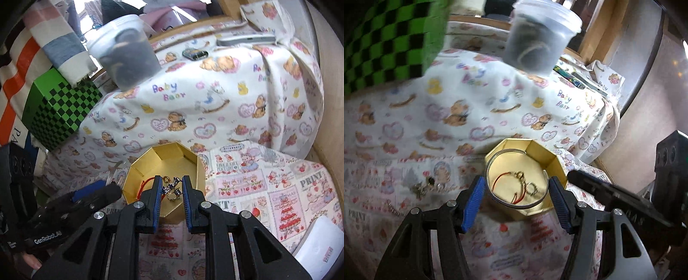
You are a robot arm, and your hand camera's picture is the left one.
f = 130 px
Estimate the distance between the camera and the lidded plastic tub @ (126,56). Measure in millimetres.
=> 140 mm
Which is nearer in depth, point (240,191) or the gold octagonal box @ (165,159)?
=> point (240,191)
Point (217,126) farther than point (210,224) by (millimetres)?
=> 132 mm
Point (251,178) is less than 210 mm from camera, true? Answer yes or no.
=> yes
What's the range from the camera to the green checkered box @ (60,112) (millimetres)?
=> 162 mm
